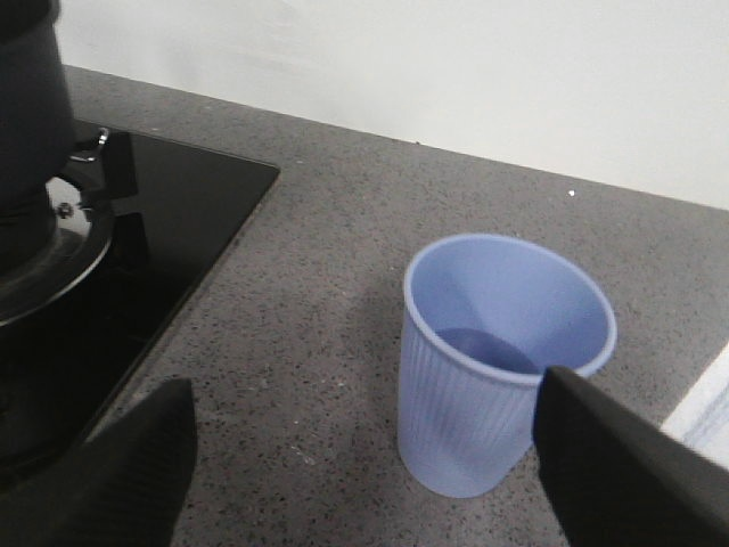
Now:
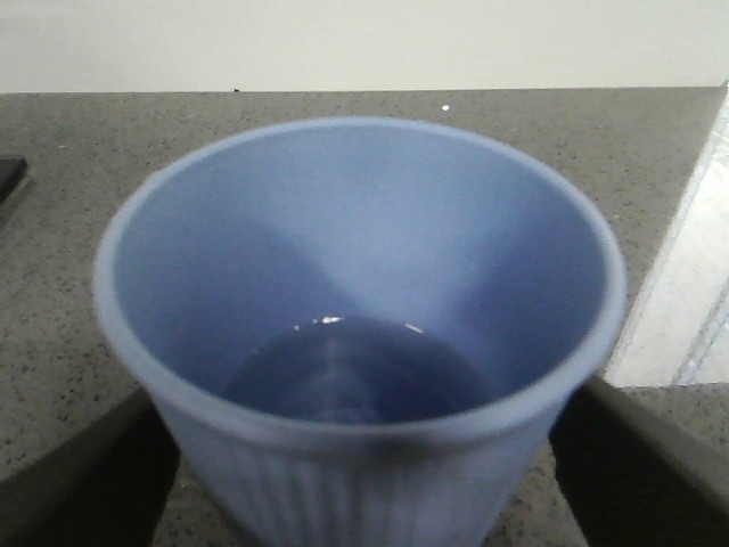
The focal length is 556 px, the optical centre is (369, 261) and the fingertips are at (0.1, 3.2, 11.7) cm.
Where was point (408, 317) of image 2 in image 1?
[507, 337]
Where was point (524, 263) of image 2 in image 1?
[577, 330]
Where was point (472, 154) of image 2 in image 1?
[560, 269]
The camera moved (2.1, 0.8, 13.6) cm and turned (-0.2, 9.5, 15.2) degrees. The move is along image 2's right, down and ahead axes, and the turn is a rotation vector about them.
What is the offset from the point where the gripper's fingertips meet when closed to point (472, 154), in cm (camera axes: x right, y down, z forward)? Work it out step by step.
Same point in image 1: (560, 269)
Lens distortion: small
Without the rotation = (560, 269) rotated by (0.2, -9.5, -15.2) degrees = (458, 230)
Shift in y = 230 - 154 = 76 px
Pixels from centre = 230 - 261 = -31 px
Depth = (focal length · move down - pixels from centre · move ahead) / shift = (556 · 0.8 - (-31) · 13.6) / 76 = (444.8 - (-421.6)) / 76 = 866.4 / 76 = 11.4 cm
Right of the camera = (x - centre x) · depth / focal length = (472 - 369) · 11.4 / 556 = 2.1 cm
Down from the camera = (y - centre y) · depth / focal length = (154 - 261) · 11.4 / 556 = -2.2 cm
Offset = (right, down, depth) - fingertips = (2.1, -2.2, 11.4) - (0.1, 3.2, 11.7) = (2.0, -5.4, -0.3) cm
Between the fingers? no
